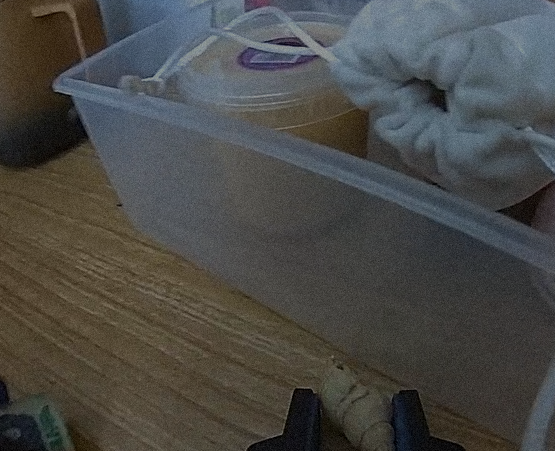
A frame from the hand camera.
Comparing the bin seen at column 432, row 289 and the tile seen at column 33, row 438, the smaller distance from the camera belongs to the bin.
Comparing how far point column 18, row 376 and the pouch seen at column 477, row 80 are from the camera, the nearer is the pouch seen at column 477, row 80.
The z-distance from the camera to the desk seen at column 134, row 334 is 15.4 cm.
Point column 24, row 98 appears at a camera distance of 21.8 cm.
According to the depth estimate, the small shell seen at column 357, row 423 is 10.8 cm from the camera.
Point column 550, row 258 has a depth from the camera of 6.0 cm.
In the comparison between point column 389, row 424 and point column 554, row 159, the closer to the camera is point column 554, row 159.
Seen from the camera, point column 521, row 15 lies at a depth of 9.0 cm.
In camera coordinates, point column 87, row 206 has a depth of 21.2 cm.
